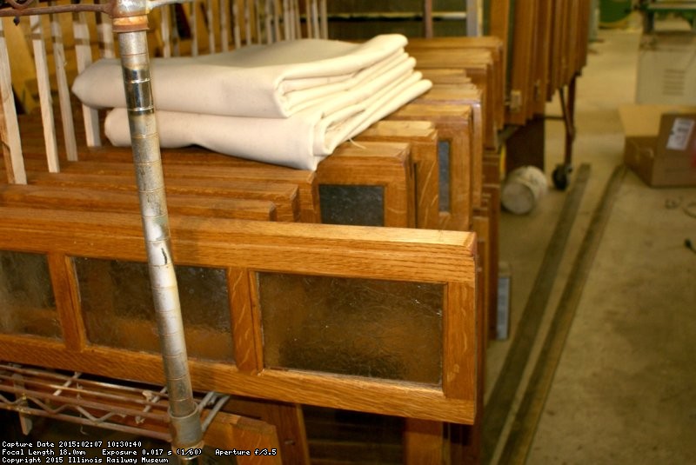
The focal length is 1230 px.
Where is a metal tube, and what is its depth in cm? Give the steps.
Position in the image: (156, 224)
Edge pixels: (124, 2), (187, 457)
Apparent span = sqrt((187 - 124)^2 + (457 - 2)^2) = 459 px
Physical span: about 44.9 cm
Depth = focal length * physical span / apparent span = 1230 * 44.9 / 459 = 120.3 cm
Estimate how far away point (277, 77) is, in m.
1.475
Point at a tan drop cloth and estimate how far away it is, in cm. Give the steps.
Position in the image: (266, 97)
Edge pixels: (83, 102), (428, 87)
Apparent span = sqrt((428 - 83)^2 + (102 - 87)^2) = 345 px
Physical span: about 43.8 cm
Depth = focal length * physical span / apparent span = 1230 * 43.8 / 345 = 156.2 cm
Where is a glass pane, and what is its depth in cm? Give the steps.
Position in the image: (351, 327)
Edge pixels: (261, 313), (440, 337)
Apparent span = sqrt((440 - 261)^2 + (337 - 313)^2) = 181 px
Physical span: about 19.5 cm
Depth = focal length * physical span / apparent span = 1230 * 19.5 / 181 = 132.5 cm
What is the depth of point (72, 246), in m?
1.371
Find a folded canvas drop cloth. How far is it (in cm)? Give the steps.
Position in the image: (252, 78)
Edge pixels: (75, 91), (411, 63)
Apparent span = sqrt((411 - 75)^2 + (91 - 63)^2) = 337 px
Physical span: about 43.1 cm
Depth = focal length * physical span / apparent span = 1230 * 43.1 / 337 = 157.3 cm
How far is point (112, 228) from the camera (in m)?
1.349
